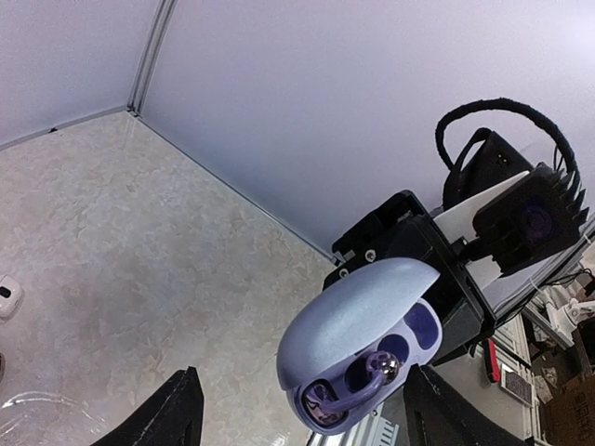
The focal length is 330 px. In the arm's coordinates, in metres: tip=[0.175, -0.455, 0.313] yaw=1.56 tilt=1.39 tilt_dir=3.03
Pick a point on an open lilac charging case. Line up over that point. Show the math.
Open lilac charging case: pixel (358, 302)
Where the gripper would land: (302, 386)
Gap right in the picture ≈ 0.008 m
Gap up in the picture ≈ 0.020 m
Picture right, in the arm's axes = (cos(yaw), sin(yaw)) = (cos(1.56), sin(1.56)) = (0.011, 1.000)
Picture up, in the arm's axes = (-sin(yaw), cos(yaw)) = (-1.000, 0.011)
Move = gap right · picture right + gap up · picture up = 0.008 · (0.011, 1.000) + 0.020 · (-1.000, 0.011) = (-0.020, 0.008) m
New position = tip + move = (0.175, -0.455) + (-0.020, 0.008) = (0.155, -0.447) m
Distance to move = √((-0.020)² + 0.008²) = 0.022 m
Lined up already (within 0.02 m)? 0.022 ≥ 0.02, so no
